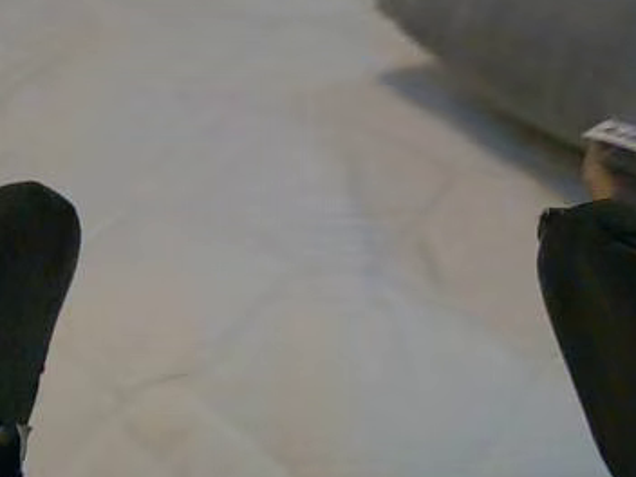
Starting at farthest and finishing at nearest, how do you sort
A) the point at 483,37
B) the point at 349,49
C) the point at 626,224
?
the point at 349,49, the point at 483,37, the point at 626,224

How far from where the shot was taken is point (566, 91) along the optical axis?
0.352m

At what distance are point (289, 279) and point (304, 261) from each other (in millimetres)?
14

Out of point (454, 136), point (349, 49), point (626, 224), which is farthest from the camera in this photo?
point (349, 49)

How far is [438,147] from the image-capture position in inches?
17.56

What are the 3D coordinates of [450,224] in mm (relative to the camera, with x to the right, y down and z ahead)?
(69, -7, 402)

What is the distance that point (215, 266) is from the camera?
394mm

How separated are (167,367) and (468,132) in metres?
0.225

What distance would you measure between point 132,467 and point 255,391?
0.062 m

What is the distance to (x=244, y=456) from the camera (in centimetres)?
32.5

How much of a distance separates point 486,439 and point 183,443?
12.8 cm

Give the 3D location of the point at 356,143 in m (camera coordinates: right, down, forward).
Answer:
(0.023, -0.058, 0.457)

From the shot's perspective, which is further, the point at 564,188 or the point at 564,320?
the point at 564,188

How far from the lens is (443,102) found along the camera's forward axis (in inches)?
18.69

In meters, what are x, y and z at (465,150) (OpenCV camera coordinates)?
(0.084, -0.051, 0.440)

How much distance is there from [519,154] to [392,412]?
7.02 inches

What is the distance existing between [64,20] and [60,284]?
0.594 m

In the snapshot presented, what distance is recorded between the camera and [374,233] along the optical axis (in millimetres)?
401

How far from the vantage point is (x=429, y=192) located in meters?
0.420

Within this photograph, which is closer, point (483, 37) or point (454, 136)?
point (483, 37)

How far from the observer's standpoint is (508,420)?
12.95 inches

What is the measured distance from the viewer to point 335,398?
1.106 ft

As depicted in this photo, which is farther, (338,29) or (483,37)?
(338,29)
